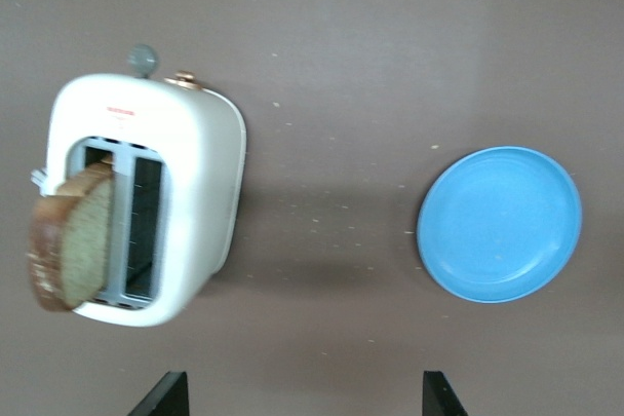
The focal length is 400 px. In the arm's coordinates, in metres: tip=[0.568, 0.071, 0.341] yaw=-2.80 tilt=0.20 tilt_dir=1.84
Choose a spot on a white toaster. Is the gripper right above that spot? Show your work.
White toaster: at (171, 137)
Spot straight below the gripper: (326, 199)
Error right in the image ≈ -0.119 m
Error up in the image ≈ 0.090 m
Image right, in the arm's axes = (cos(yaw), sin(yaw)) = (cos(-2.80), sin(-2.80)) = (-0.942, -0.335)
Image up, in the arm's axes = (-sin(yaw), cos(yaw)) = (0.335, -0.942)
Move = error right × image right + error up × image up = -0.119 × (-0.942, -0.335) + 0.090 × (0.335, -0.942) = (0.142, -0.045) m
Goal = tip + move = (0.568, 0.071) + (0.142, -0.045) = (0.710, 0.026) m
Distance to move = √(0.142² + (-0.045)²) = 0.149 m
Lined up (within 0.02 m)? 0.149 ≥ 0.02, so no
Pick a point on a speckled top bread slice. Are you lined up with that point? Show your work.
Speckled top bread slice: at (69, 232)
Spot straight below the gripper: (326, 199)
Error right in the image ≈ -0.180 m
Error up in the image ≈ 0.027 m (measured parallel to the ground, though from here the point appears below the landing spot)
Image right, in the arm's axes = (cos(yaw), sin(yaw)) = (cos(-2.80), sin(-2.80)) = (-0.942, -0.335)
Image up, in the arm's axes = (-sin(yaw), cos(yaw)) = (0.335, -0.942)
Move = error right × image right + error up × image up = -0.180 × (-0.942, -0.335) + 0.027 × (0.335, -0.942) = (0.179, 0.035) m
Goal = tip + move = (0.568, 0.071) + (0.179, 0.035) = (0.747, 0.106) m
Distance to move = √(0.179² + 0.035²) = 0.182 m
Lined up (within 0.02 m)? 0.182 ≥ 0.02, so no
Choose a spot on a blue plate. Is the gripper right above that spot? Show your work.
Blue plate: at (500, 220)
Spot straight below the gripper: (326, 199)
Error right in the image ≈ 0.219 m
Error up in the image ≈ -0.030 m
Image right, in the arm's axes = (cos(yaw), sin(yaw)) = (cos(-2.80), sin(-2.80)) = (-0.942, -0.335)
Image up, in the arm's axes = (-sin(yaw), cos(yaw)) = (0.335, -0.942)
Move = error right × image right + error up × image up = 0.219 × (-0.942, -0.335) + (-0.030) × (0.335, -0.942) = (-0.216, -0.045) m
Goal = tip + move = (0.568, 0.071) + (-0.216, -0.045) = (0.352, 0.026) m
Distance to move = √((-0.216)² + (-0.045)²) = 0.221 m
Lined up (within 0.02 m)? 0.221 ≥ 0.02, so no
